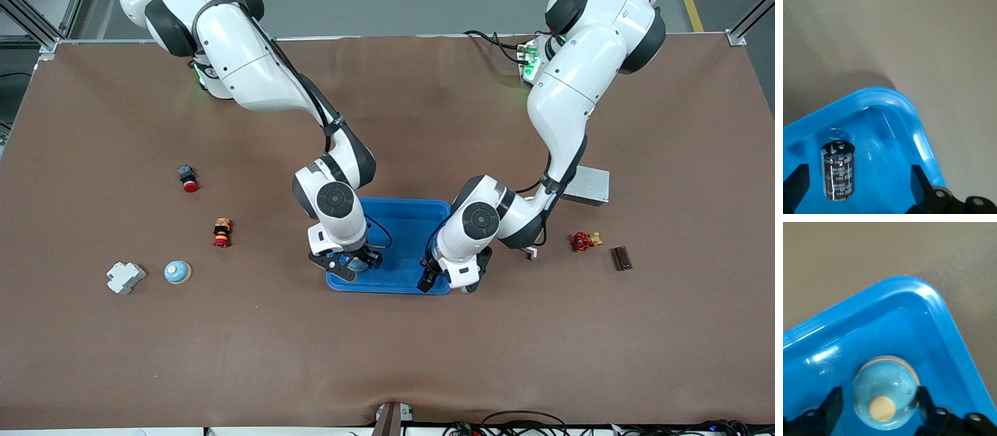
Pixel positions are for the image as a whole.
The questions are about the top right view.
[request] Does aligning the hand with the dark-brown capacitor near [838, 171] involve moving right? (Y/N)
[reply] N.
